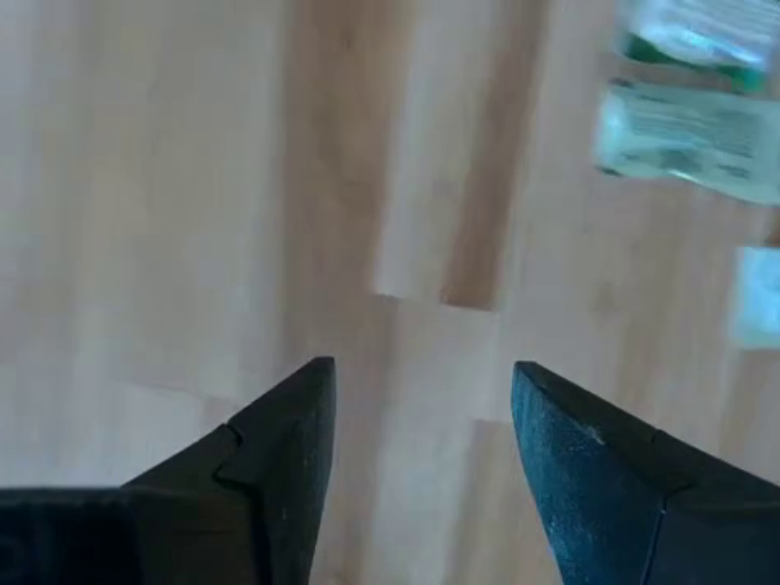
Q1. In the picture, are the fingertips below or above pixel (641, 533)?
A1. above

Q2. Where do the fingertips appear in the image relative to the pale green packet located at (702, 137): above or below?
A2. below

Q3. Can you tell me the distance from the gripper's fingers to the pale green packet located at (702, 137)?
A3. 13.8 cm

